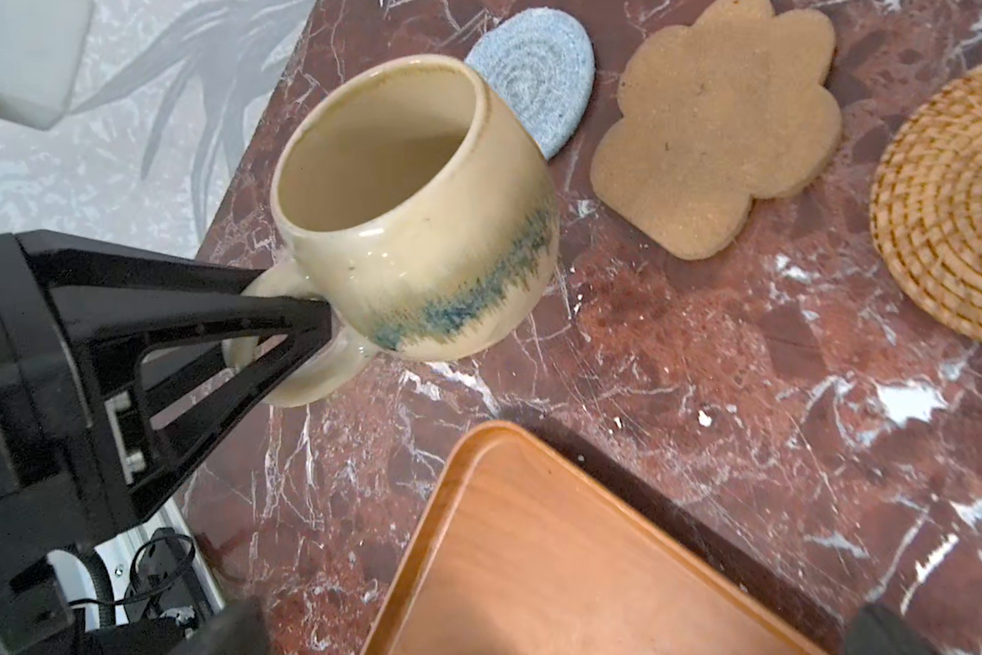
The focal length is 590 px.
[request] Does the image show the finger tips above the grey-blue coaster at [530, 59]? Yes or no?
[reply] No.
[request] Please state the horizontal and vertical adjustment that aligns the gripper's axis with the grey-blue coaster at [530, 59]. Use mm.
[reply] To line the gripper up with the grey-blue coaster at [530, 59] in its own frame, it should move 5 mm to the left and 47 mm up.
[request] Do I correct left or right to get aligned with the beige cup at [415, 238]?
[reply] The beige cup at [415, 238] is positioned to the gripper's left.
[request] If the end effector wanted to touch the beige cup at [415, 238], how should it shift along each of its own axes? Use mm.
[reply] The TCP reaches the beige cup at [415, 238] after a tool-frame translation of 37 mm to the left, 22 mm up and 103 mm forward.
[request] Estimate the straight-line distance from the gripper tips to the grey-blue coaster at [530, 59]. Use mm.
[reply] The grey-blue coaster at [530, 59] sits 322 mm from the gripper's fingertips.
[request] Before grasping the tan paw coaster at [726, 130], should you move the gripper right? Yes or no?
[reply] yes
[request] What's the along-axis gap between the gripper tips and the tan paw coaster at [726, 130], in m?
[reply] Only counting the approach direction, the tan paw coaster at [726, 130] is forward of the fingertip plane by 0.217 m.
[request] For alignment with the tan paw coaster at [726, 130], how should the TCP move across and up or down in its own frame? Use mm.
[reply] To line the gripper up with the tan paw coaster at [726, 130] in its own frame, it should move 89 mm to the right and 28 mm up.
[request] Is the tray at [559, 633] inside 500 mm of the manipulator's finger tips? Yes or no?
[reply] yes
